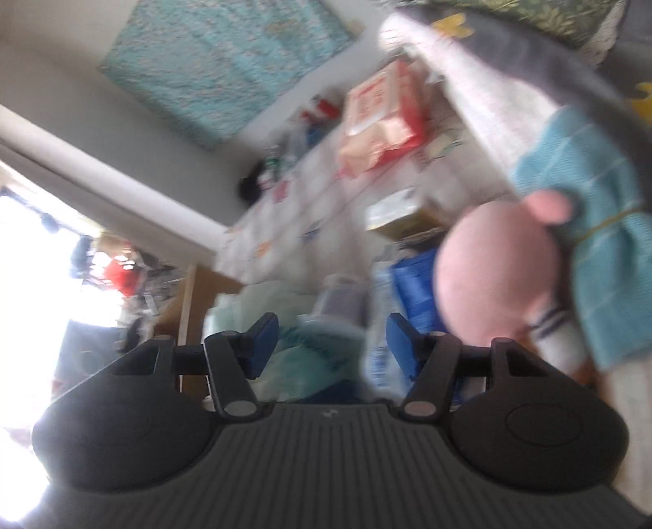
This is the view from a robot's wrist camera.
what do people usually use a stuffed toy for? it's usually for cuddling, playing with or decorating a room.
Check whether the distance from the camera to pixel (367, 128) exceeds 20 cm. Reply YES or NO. YES
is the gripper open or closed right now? open
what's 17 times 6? 17 times 6 is 102.
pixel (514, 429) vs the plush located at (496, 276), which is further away In terms of distance to the camera, between pixel (514, 429) and the plush located at (496, 276) the larger belongs to the plush located at (496, 276).
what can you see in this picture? there's a pink plush toy, a teal knitted cloth, a red and white package, a small box, some plastic bags, a patterned cloth on the wall and a dark gripper.
